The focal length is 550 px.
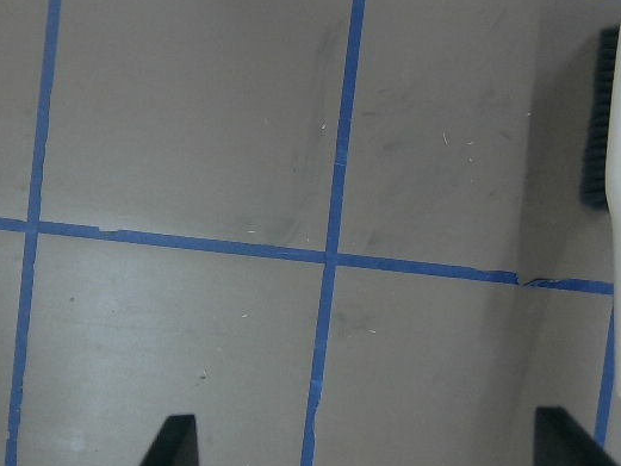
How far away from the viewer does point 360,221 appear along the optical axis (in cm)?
44.9

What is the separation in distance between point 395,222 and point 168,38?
0.768 ft

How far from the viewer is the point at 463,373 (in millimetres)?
454

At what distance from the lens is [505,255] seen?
448mm

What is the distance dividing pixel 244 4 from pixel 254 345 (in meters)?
0.28

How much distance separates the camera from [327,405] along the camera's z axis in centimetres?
45.8

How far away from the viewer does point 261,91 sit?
0.44m

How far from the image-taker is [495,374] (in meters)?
0.45

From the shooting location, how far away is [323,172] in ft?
1.47

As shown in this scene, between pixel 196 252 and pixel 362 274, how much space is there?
0.450 feet

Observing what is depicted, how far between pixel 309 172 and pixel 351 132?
4.6cm

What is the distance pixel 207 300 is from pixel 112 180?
0.408 feet

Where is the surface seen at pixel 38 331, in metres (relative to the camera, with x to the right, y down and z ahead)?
(-0.223, 0.081, 0.459)

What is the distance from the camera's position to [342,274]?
451 millimetres

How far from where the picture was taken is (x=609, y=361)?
0.45 m

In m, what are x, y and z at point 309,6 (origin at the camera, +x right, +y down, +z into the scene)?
(-0.001, -0.181, 0.439)

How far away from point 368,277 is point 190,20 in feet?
0.82

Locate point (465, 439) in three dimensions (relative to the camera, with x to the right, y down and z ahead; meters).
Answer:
(0.128, 0.170, 0.457)
